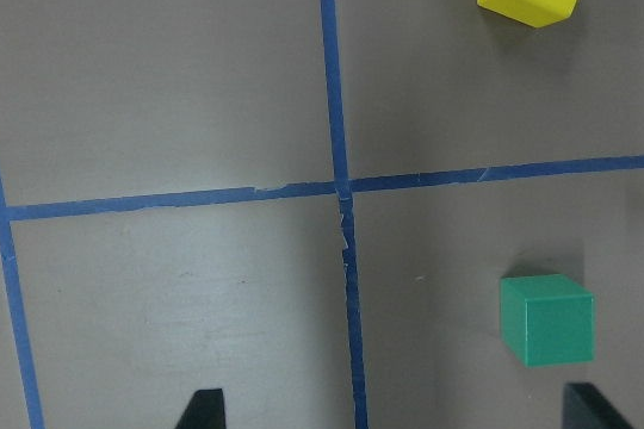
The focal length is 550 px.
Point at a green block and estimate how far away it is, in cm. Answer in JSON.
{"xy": [546, 310], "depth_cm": 36.9}
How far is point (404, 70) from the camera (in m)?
0.39
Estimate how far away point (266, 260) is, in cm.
40.1
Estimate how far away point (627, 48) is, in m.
0.40
